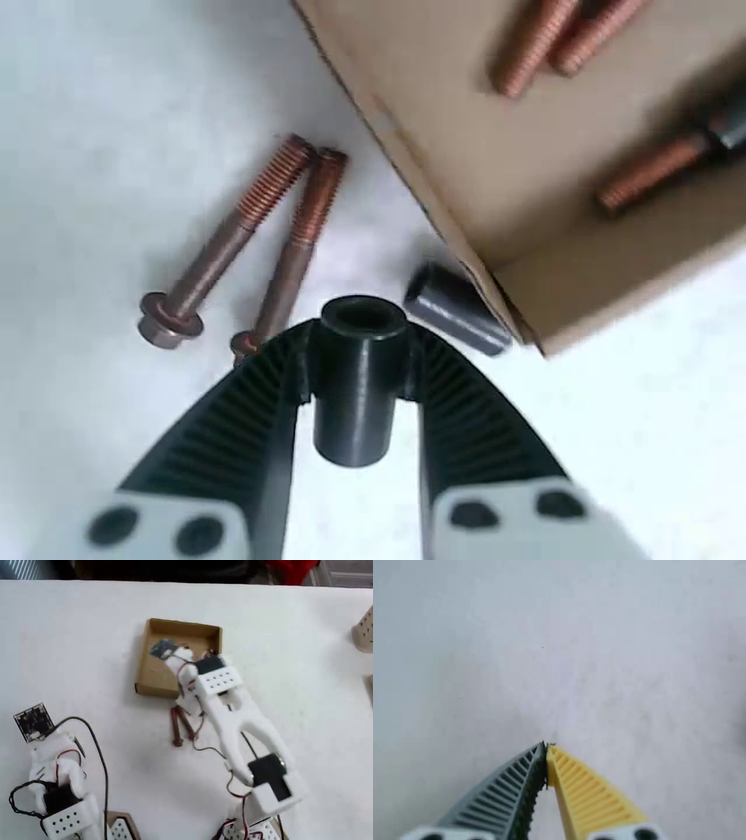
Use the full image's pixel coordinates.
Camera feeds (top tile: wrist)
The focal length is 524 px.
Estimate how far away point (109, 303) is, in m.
0.17
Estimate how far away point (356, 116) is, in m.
0.15
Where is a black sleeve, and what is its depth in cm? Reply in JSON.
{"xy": [360, 395], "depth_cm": 11.8}
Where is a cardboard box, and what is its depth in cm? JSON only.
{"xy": [467, 176], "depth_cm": 16.0}
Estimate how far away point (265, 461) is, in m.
0.09
